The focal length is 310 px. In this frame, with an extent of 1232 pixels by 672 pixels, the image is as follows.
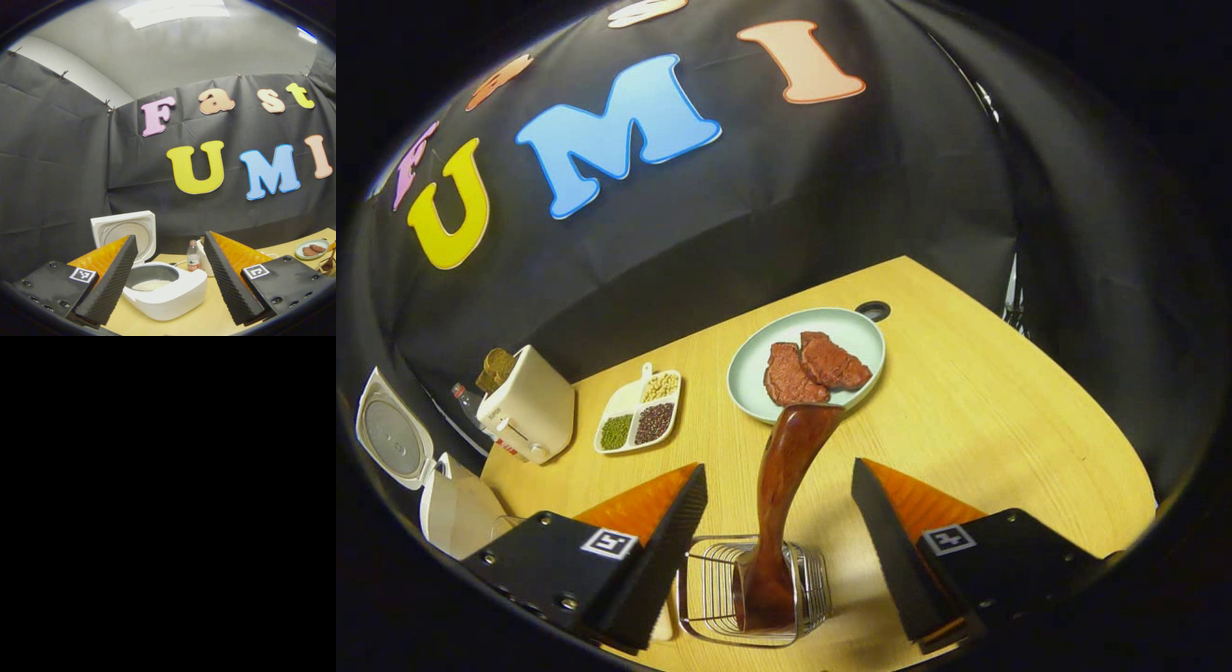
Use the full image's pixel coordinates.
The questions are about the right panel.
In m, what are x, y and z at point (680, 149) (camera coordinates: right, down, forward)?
(-0.179, -0.375, 0.411)

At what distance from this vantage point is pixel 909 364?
32.9 cm

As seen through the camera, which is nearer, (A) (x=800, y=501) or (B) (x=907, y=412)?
(A) (x=800, y=501)

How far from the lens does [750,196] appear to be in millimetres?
484

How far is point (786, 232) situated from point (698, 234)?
0.531 ft

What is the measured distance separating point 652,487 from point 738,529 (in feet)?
0.602

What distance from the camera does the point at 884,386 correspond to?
31.8 cm

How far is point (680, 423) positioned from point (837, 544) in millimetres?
279

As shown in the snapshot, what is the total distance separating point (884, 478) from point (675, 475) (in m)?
0.096

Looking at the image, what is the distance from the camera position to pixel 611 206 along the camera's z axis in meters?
0.441

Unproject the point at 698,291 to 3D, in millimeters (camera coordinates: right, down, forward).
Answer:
(-168, -99, 567)

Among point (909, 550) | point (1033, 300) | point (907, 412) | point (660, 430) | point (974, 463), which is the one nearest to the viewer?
point (909, 550)

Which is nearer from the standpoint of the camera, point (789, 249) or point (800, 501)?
point (800, 501)

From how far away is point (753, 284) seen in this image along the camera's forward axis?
58.0cm

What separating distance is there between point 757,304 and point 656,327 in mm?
218

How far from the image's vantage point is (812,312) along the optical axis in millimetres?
430

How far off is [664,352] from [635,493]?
503 mm

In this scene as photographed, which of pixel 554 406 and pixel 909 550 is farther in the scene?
pixel 554 406

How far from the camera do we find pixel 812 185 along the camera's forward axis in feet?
1.595

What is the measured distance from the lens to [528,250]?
43.0 centimetres

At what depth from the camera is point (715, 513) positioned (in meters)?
0.254

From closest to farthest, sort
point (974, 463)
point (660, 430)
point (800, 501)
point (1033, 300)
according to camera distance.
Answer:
1. point (974, 463)
2. point (800, 501)
3. point (660, 430)
4. point (1033, 300)

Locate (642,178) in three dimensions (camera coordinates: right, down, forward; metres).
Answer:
(-0.251, -0.322, 0.428)
